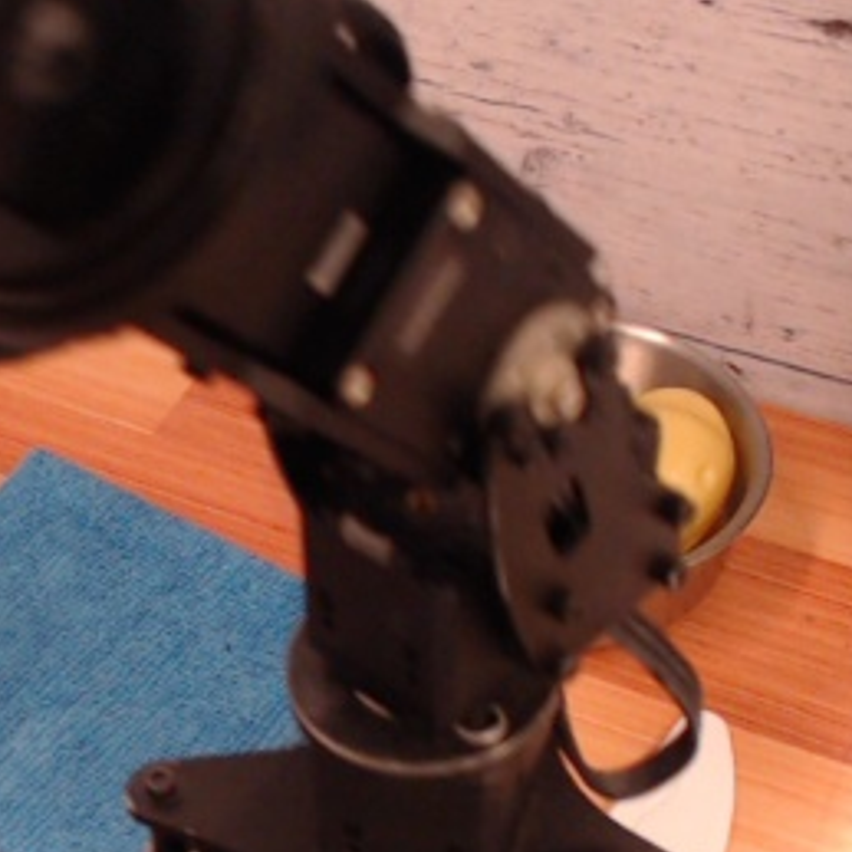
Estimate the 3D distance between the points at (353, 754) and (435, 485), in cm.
5.9
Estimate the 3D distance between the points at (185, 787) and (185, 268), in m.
0.173
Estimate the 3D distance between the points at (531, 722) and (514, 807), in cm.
3.2
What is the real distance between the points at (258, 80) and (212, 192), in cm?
1.1
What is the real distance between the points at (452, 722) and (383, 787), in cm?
2.5
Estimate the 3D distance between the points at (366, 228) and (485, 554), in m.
0.059
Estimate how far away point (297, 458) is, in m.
0.281
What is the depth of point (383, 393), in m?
0.220
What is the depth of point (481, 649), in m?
0.274
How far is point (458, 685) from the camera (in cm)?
27.5
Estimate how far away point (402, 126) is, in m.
0.208
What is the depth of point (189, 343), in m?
0.205
